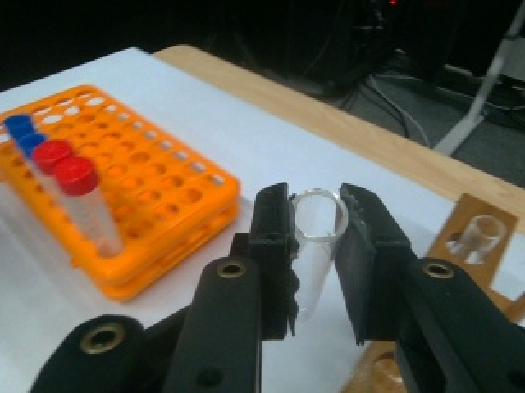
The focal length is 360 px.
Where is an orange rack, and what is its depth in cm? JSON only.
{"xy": [171, 192], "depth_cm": 27.5}
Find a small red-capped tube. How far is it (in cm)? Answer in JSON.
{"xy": [77, 177], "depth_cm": 17.9}
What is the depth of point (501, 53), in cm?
135.2
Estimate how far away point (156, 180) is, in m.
0.28
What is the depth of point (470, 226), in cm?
18.5
